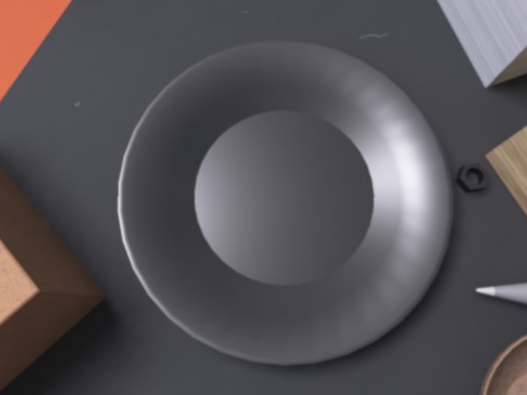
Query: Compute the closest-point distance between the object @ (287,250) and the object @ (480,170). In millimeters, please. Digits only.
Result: 17
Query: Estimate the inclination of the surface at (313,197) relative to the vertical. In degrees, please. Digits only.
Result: 90
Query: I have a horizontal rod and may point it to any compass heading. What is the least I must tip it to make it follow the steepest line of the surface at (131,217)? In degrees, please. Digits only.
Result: 25
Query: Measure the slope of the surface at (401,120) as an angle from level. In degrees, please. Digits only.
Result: 25
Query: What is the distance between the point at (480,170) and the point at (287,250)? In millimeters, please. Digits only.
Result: 129
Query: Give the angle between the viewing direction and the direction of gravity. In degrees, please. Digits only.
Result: 13
